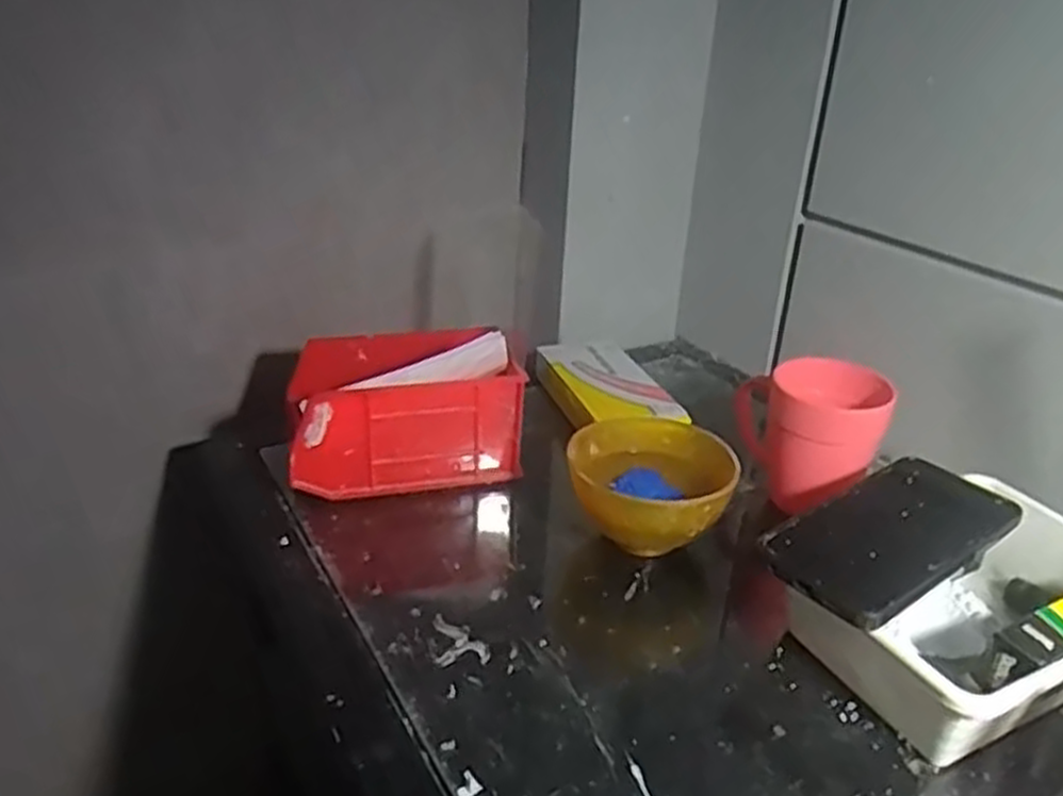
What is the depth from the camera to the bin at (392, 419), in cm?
63.4
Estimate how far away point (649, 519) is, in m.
0.54
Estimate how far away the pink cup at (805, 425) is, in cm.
60.2
